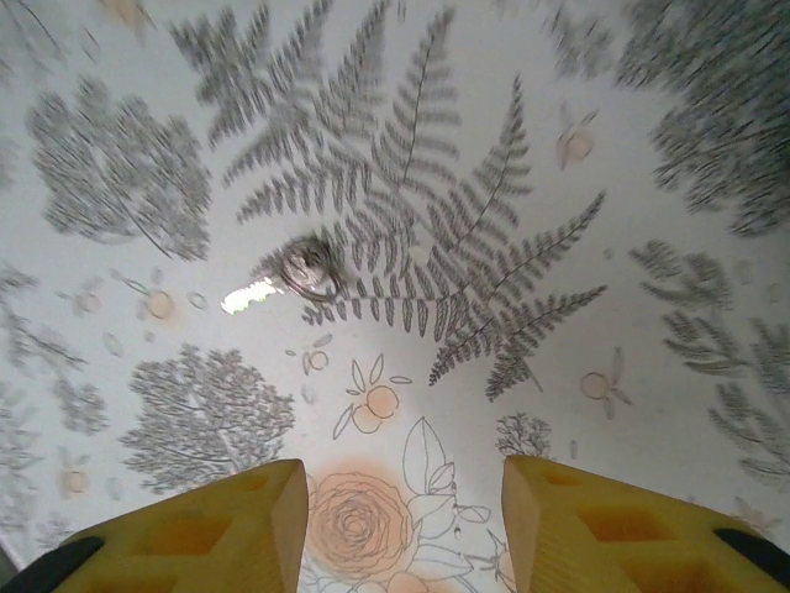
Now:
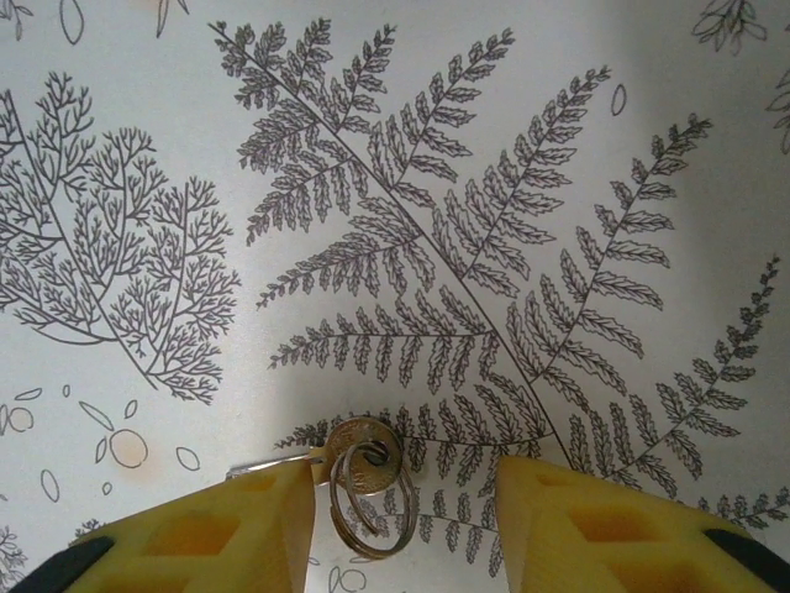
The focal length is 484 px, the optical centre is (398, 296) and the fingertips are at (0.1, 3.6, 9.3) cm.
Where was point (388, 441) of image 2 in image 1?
[319, 251]
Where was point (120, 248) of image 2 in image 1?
[137, 173]
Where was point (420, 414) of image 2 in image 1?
[334, 229]
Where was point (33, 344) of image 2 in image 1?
[92, 249]
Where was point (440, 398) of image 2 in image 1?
[344, 215]
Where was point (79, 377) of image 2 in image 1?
[122, 263]
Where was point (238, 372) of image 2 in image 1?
[221, 233]
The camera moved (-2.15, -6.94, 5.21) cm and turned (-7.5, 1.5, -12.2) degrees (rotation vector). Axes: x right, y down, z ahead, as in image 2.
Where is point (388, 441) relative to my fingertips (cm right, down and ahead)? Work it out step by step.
Match in image 1: (319, 251)
Lens distortion: small
With the camera's turn undone = (319, 251) rotated by (7.5, -1.5, 12.2) degrees = (322, 168)
Disparity in y = 168 - 441 = -273 px
Pixels from centre = 168 - 296 = -128 px
Depth = (focal length * move down - pixels from centre * move ahead) / disparity = (484 * (-6.94) - (-128) * 5.21) / (-273) = (-3358.96 - (-666.88)) / (-273) = -2692.08 / (-273) = 9.9 cm
Right of the camera = (x - centre x) * depth / focal length = (388 - 398) * 9.9 / 484 = -0.2 cm
Down from the camera = (y - centre y) * depth / focal length = (441 - 296) * 9.9 / 484 = 3.0 cm
Offset = (right, down, depth) - fingertips = (-0.2, 3.0, 9.9) - (0.1, 3.6, 9.3) = (-0.3, -0.6, 0.6) cm
Would closing now pinch that exact spot? maybe
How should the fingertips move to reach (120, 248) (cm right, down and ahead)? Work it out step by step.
Match in image 1: (137, 173)
Lens distortion: small
With the camera's turn undone = (137, 173) rotated by (7.5, -1.5, 12.2) degrees = (148, 42)
Disparity in y = 42 - 248 = -206 px
Pixels from centre = 42 - 296 = -254 px
Depth = (focal length * move down - pixels from centre * move ahead) / disparity = (484 * (-6.94) - (-254) * 5.21) / (-206) = (-3358.96 - (-1323.34)) / (-206) = -2035.62 / (-206) = 9.9 cm
Right of the camera = (x - centre x) * depth / focal length = (120 - 398) * 9.9 / 484 = -5.7 cm
Down from the camera = (y - centre y) * depth / focal length = (248 - 296) * 9.9 / 484 = -1.0 cm
Offset = (right, down, depth) - fingertips = (-5.7, -1.0, 9.9) - (0.1, 3.6, 9.3) = (-5.8, -4.6, 0.6) cm
Would closing now pinch that exact spot? no
